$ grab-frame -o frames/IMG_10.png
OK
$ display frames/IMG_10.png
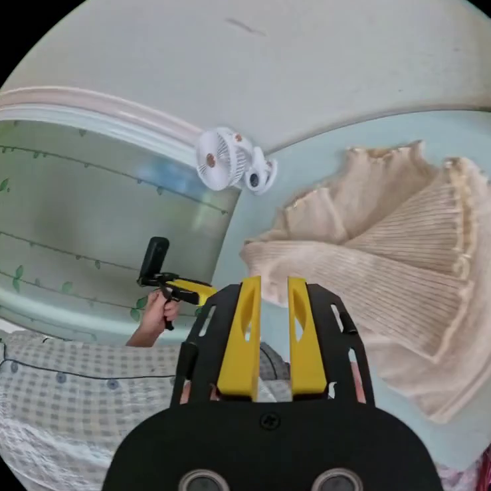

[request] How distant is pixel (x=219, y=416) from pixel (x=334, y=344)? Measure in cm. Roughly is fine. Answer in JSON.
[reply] {"estimate_cm": 5}
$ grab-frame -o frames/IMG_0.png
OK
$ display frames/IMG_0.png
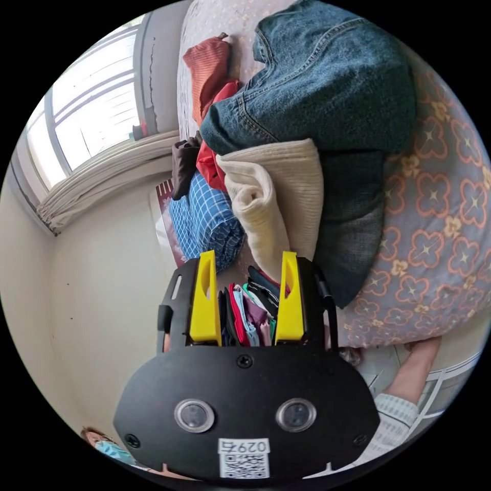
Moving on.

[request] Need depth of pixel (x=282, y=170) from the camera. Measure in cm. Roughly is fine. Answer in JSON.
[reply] {"estimate_cm": 14}
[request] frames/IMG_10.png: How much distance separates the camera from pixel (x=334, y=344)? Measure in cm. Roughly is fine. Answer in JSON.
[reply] {"estimate_cm": 6}
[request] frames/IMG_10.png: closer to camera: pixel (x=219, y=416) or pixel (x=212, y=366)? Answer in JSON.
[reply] {"estimate": "pixel (x=219, y=416)"}
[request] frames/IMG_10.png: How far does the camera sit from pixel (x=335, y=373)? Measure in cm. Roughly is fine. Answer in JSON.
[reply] {"estimate_cm": 5}
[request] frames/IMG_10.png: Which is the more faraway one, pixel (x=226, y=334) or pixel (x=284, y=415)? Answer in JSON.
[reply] {"estimate": "pixel (x=226, y=334)"}
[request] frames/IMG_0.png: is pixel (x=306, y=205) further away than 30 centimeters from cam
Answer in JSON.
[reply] {"estimate": false}
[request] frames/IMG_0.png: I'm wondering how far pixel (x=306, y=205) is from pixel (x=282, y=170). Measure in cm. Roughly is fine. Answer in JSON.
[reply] {"estimate_cm": 5}
